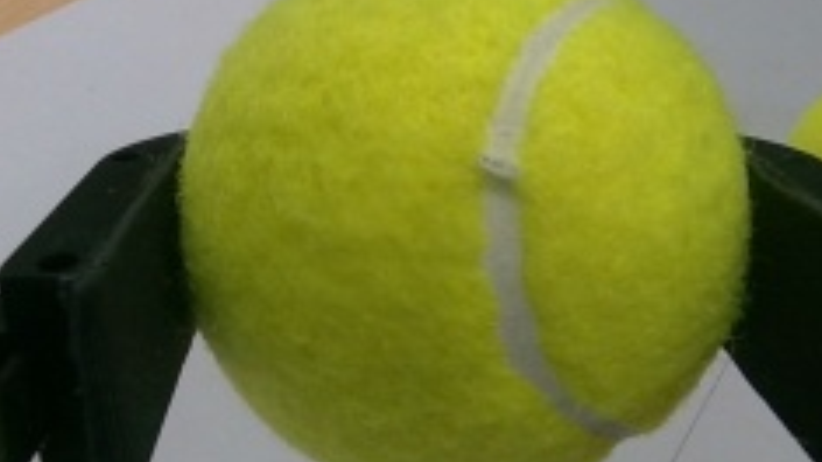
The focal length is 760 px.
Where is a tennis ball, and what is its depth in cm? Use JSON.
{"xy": [466, 173], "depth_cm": 7.4}
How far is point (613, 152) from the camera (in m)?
0.07
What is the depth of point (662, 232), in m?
0.08
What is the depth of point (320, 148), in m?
0.08
